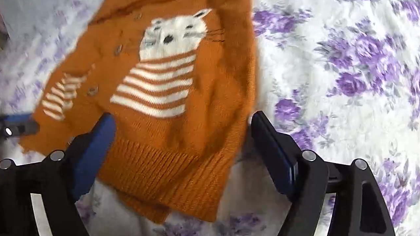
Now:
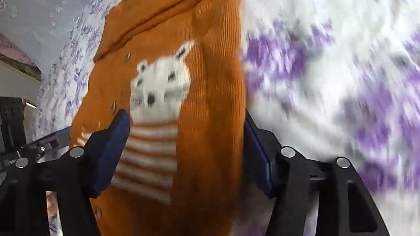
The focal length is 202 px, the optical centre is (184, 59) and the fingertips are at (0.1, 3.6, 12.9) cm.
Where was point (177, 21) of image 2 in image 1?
[192, 0]
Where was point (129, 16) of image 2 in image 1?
out of view
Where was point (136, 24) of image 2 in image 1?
out of view
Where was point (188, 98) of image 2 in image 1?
[205, 39]
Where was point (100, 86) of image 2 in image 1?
[95, 41]
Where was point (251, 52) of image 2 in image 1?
[257, 17]
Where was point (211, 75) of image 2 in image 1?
[227, 27]
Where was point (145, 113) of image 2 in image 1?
[159, 50]
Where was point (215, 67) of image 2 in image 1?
[231, 21]
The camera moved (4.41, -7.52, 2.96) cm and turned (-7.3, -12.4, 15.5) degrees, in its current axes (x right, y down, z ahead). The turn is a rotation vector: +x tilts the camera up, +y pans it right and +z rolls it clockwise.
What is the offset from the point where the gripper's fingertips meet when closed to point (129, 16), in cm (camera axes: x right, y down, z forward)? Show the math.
Same point in image 1: out of view, so can't triangulate
Depth by eye ≈ 28.2 cm
Right of the camera ≈ -8.0 cm
Down from the camera ≈ -6.3 cm
From the fingertips = (right, down, depth) - fingertips = (-8.0, -6.3, 28.2) - (0.1, 3.6, 12.9) = (-8.1, -9.9, 15.3) cm
Is that point where the fingertips would close? no
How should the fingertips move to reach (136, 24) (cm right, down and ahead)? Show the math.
Same point in image 1: out of view, so can't triangulate
Depth by eye ≈ 25.2 cm
Right of the camera ≈ -6.2 cm
Down from the camera ≈ -4.5 cm
From the fingertips = (right, down, depth) - fingertips = (-6.2, -4.5, 25.2) - (0.1, 3.6, 12.9) = (-6.3, -8.1, 12.3) cm
Is that point where the fingertips would close? no
